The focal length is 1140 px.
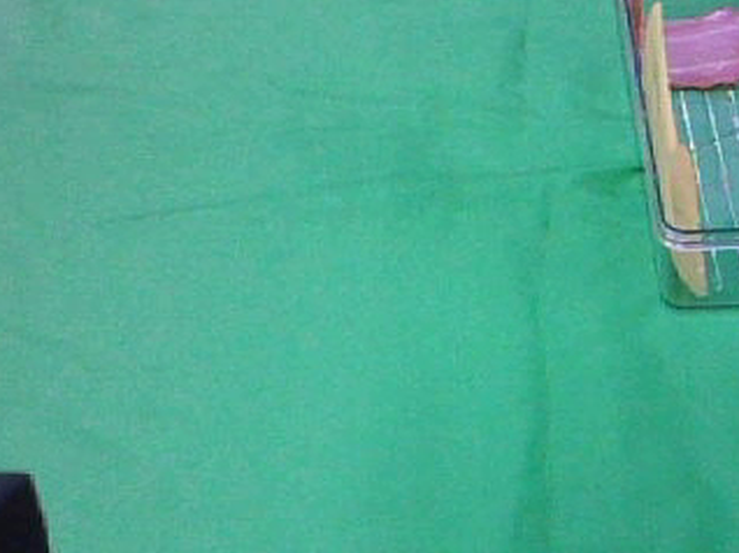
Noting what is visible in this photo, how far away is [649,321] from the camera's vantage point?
0.427 metres

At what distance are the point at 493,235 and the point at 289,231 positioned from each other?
0.275ft

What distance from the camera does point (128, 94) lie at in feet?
1.768

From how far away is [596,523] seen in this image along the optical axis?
0.380 m

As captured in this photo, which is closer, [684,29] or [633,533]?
[633,533]

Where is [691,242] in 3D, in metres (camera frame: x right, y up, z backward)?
(0.112, 0.012, -0.392)

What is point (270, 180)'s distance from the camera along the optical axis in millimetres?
496

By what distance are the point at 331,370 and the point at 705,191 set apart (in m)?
0.171

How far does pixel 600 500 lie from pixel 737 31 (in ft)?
0.796

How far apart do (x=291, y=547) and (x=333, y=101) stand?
21.5 cm

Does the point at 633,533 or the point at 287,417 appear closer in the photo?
the point at 633,533

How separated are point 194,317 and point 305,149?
3.74 inches

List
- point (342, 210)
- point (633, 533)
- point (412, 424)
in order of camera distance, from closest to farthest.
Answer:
point (633, 533)
point (412, 424)
point (342, 210)

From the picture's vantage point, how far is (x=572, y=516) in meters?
0.382

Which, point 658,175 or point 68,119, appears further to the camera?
point 68,119

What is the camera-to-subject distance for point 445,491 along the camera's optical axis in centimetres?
39.5

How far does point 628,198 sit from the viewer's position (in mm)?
466

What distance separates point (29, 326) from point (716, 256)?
0.859 feet

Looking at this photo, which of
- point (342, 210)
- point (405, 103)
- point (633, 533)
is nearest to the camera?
point (633, 533)

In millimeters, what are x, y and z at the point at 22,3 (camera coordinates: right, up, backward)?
(-169, 135, -588)

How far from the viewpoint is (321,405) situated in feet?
1.385

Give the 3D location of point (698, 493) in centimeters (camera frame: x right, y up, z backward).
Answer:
(11.1, -7.4, -38.2)

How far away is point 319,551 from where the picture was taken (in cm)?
38.7
